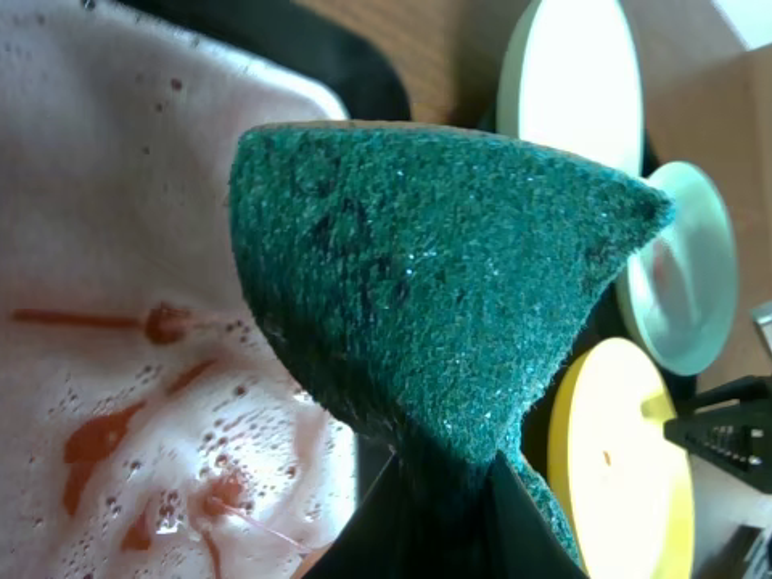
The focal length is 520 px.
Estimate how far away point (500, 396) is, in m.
0.076
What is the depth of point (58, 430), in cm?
14.2
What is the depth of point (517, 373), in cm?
7.6
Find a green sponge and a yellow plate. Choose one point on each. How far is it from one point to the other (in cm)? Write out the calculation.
Green sponge: pixel (435, 242), depth ~ 7.2 cm
Yellow plate: pixel (616, 468), depth ~ 38.0 cm
Gap in the image plane ~ 18.5 cm
Depth gap = 38.0 - 7.2 = 30.8 cm
Straight-line distance = sqrt(gap in the image plane**2 + depth gap**2) = sqrt(18.5**2 + 30.8**2) = 35.9 cm
